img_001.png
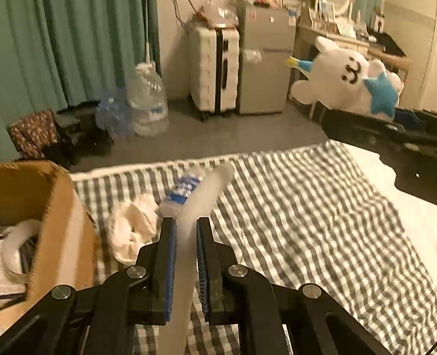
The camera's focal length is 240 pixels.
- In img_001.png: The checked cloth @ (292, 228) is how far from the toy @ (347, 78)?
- 10.6 in
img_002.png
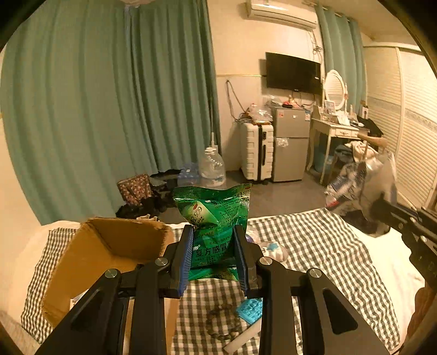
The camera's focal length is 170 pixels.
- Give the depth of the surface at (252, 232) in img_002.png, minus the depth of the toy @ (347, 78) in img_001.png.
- 10.0 in
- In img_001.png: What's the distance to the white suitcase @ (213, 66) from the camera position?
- 55.4 in
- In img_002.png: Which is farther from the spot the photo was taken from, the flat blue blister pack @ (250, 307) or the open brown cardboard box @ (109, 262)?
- The open brown cardboard box
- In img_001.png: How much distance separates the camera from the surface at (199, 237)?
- 4.3 in
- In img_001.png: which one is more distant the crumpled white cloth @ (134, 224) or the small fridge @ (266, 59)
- The small fridge
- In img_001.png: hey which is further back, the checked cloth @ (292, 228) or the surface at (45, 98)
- The surface at (45, 98)
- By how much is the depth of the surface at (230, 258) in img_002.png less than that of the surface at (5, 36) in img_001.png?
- 27.6 in
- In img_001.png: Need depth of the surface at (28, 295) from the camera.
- 4.7 in
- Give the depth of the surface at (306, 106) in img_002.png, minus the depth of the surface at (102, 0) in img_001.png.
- 13.0 in
